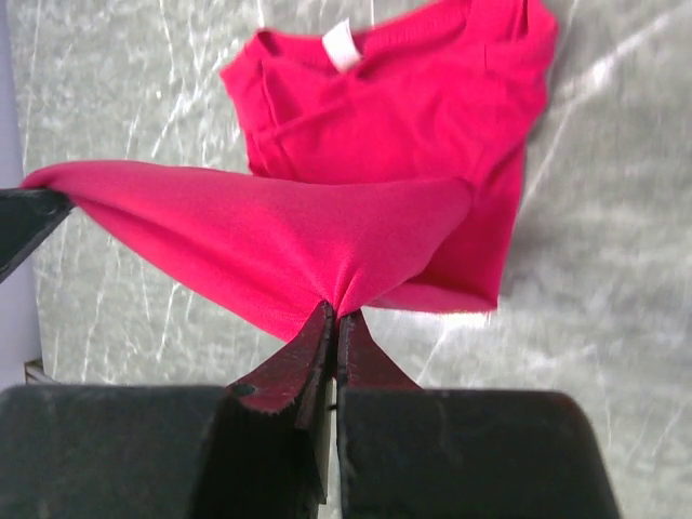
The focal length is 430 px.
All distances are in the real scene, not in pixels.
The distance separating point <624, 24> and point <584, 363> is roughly 0.206 m.
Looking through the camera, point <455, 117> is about 0.282 m away.
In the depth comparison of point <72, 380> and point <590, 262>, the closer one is point <590, 262>.
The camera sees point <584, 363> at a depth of 0.277 m.
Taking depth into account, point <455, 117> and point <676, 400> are 0.222 m apart.
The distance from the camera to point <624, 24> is 0.239 m.
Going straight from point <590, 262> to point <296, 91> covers 0.245 m.
